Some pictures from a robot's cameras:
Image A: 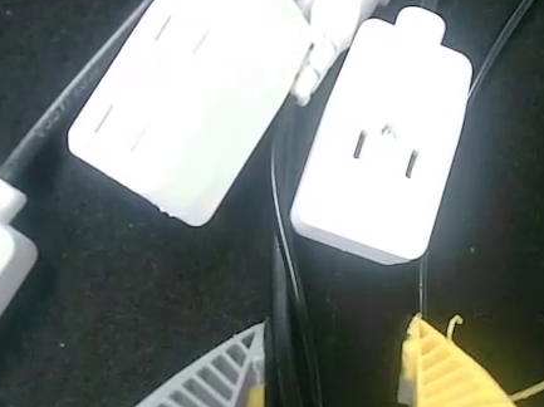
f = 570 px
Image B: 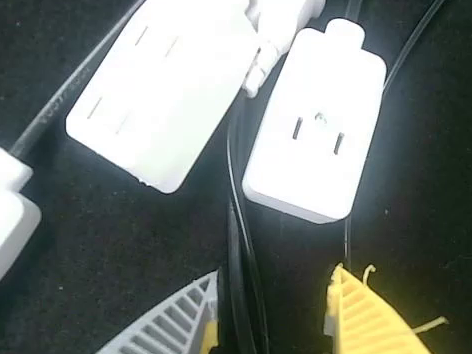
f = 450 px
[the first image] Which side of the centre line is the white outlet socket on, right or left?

right

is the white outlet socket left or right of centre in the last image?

right

